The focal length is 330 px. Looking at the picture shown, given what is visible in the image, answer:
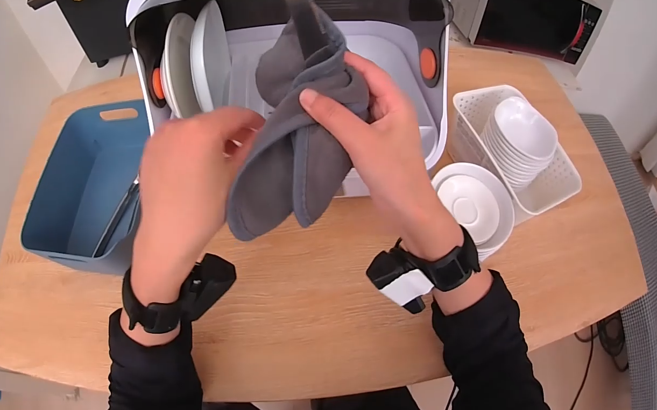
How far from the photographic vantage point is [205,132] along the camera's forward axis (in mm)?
198

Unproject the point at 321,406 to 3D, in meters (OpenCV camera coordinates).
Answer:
(0.003, 0.435, 0.624)

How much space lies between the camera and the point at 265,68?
232 millimetres

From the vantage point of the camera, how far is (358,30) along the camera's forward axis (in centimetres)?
53.4

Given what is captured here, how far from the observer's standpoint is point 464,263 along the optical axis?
252 mm

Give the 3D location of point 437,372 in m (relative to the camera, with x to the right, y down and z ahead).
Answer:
(0.140, 0.198, 0.349)

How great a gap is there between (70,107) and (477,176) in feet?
2.497

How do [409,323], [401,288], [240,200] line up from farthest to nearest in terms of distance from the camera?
[409,323] → [401,288] → [240,200]

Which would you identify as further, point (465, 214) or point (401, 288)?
point (465, 214)

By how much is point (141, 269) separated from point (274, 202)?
0.354 feet

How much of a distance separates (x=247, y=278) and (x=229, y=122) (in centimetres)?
22.7

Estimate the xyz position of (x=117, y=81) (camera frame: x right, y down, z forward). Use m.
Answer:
(-0.450, -0.280, 0.581)

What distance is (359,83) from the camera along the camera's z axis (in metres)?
0.223

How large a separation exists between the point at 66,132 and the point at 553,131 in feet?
2.325

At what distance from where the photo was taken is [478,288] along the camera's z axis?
276mm

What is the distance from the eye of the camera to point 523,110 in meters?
0.390

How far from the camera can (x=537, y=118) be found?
15.10 inches

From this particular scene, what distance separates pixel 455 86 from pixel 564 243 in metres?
0.330

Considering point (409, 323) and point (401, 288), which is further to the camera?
point (409, 323)

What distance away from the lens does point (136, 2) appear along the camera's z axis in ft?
0.846

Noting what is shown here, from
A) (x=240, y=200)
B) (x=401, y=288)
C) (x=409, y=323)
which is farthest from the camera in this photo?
(x=409, y=323)

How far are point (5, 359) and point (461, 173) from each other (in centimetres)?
72.7
